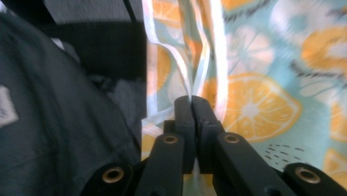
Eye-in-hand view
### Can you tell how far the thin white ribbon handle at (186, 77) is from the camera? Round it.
about 12 cm

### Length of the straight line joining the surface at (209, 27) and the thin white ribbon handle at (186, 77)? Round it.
about 5 cm

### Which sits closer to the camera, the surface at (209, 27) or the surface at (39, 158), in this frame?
the surface at (209, 27)

